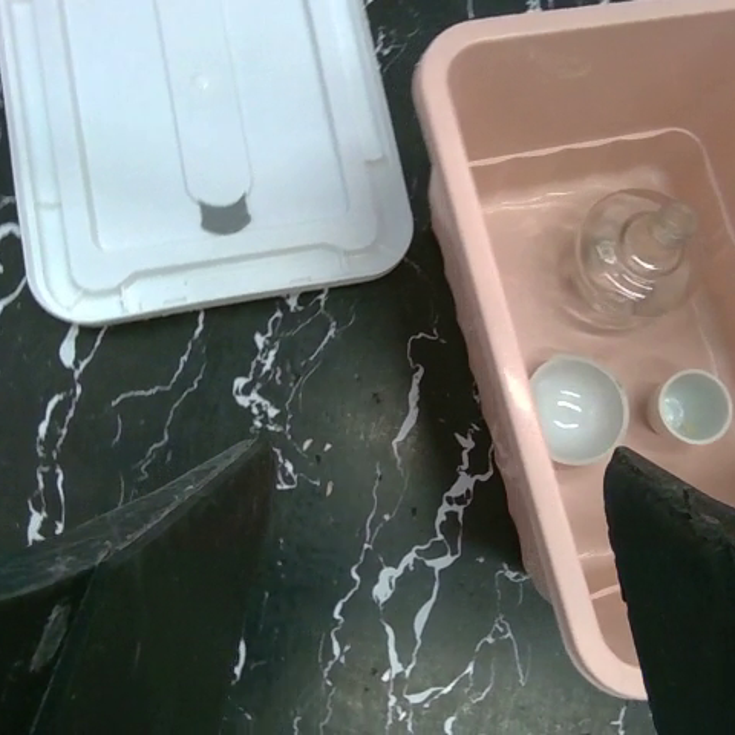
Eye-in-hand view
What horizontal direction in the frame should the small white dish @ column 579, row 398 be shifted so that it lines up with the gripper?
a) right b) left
b
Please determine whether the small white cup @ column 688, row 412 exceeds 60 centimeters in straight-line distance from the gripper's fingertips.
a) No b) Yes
a
